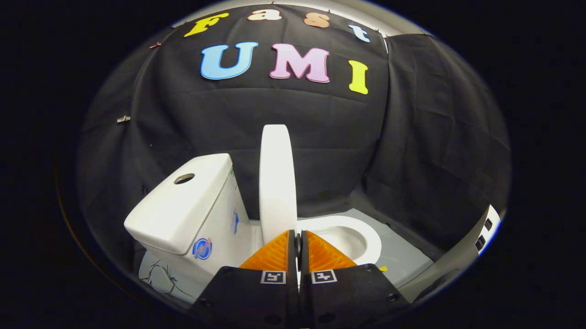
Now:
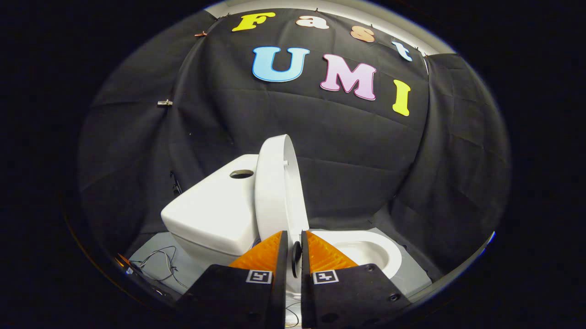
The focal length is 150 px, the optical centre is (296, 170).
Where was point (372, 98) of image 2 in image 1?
[326, 80]
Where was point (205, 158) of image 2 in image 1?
[168, 167]
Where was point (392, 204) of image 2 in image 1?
[366, 183]
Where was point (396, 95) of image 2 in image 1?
[352, 75]
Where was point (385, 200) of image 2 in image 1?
[357, 180]
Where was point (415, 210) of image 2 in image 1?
[390, 186]
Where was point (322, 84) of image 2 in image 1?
[271, 73]
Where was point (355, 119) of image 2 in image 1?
[308, 104]
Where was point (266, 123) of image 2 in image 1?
[219, 121]
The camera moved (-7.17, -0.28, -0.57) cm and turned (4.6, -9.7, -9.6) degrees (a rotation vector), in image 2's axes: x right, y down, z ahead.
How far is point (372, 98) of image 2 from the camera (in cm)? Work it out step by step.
Same point in image 1: (326, 80)
Lens distortion: too large to triangulate
Depth ~ 71.4 cm
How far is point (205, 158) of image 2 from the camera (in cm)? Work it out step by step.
Same point in image 1: (168, 167)
Lens distortion: too large to triangulate
Depth ~ 82.7 cm
